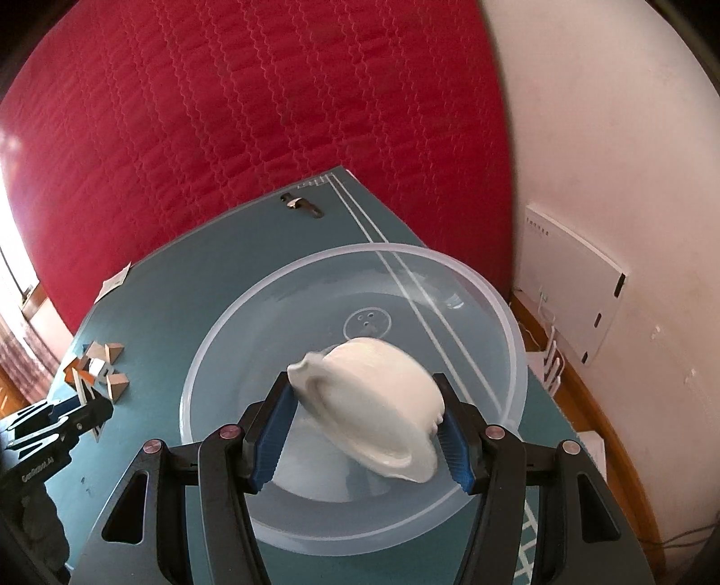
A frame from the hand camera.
Input: Check which of the spot at (368, 117) and the spot at (213, 312) is farther from the camera.
Output: spot at (368, 117)
Input: Can you estimate how far the spot at (391, 411) is from the spot at (213, 312) (cm)?
Output: 27.5
Input: Quick sanity check: the spot at (571, 277) more than 40 cm out from the camera? Return a boolean.
Output: True
Input: Find the real distance, not the image one, between the spot at (571, 277) and the spot at (574, 229). (Unit: cm)
Output: 13.5
Input: Is the spot at (182, 121) nearer to the camera than the spot at (391, 411), or the other way round?
Output: spot at (391, 411)
Input: Based on this photo, what's the distance between the spot at (368, 117) and the spot at (182, 470) (cm)?
Output: 68.8
Input: From the camera's point of view, is the spot at (182, 470) or the spot at (574, 229) farther away?
Output: spot at (574, 229)
